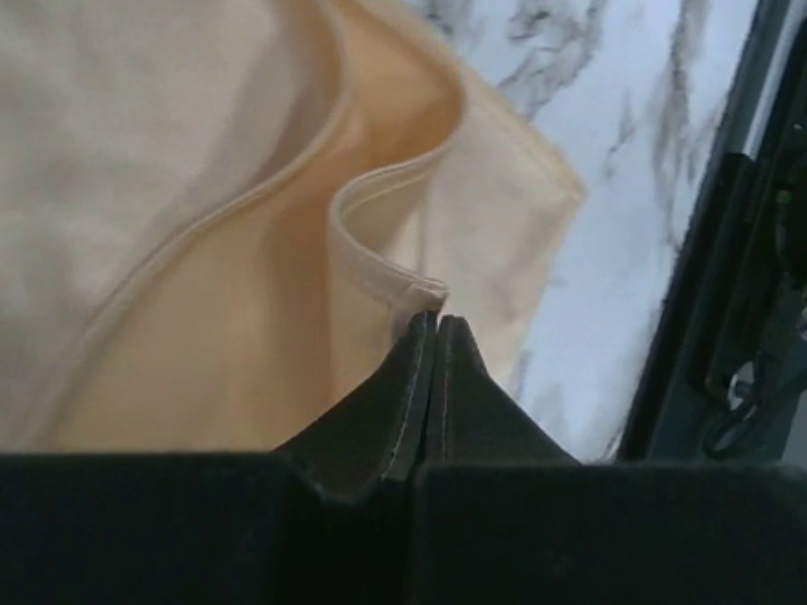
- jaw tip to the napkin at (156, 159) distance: 2.9 in
